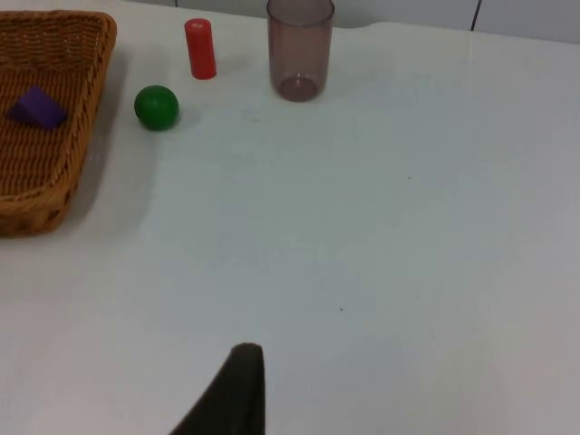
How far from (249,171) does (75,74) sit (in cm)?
25.0

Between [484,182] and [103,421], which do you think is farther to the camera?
[484,182]

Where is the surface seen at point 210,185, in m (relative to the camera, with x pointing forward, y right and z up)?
(0.535, -0.076, 0.047)

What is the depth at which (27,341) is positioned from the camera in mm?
420

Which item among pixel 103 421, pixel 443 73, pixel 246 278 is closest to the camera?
pixel 103 421

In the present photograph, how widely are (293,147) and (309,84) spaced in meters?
0.084

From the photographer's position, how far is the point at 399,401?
39.3 centimetres

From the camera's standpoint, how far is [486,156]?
57.1 centimetres

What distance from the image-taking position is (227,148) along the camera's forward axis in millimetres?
573

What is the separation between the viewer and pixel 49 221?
47.4 centimetres

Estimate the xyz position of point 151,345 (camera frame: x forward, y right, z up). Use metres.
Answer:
(0.419, -0.104, -0.085)

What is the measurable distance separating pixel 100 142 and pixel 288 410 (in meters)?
0.345

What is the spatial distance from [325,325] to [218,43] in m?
0.433

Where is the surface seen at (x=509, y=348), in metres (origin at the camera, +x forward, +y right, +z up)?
(0.422, 0.167, -0.088)

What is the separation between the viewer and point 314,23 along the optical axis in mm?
546

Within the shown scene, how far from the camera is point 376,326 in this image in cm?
43.2

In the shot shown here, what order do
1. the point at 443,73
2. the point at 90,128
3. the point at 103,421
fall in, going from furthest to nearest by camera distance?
the point at 443,73
the point at 90,128
the point at 103,421

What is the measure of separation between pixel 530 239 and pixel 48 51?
0.541 metres

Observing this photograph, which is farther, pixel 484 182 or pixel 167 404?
pixel 484 182

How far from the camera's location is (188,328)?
42.9cm

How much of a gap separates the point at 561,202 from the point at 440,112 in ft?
0.540

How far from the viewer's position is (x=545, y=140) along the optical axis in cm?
59.0

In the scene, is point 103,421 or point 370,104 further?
point 370,104
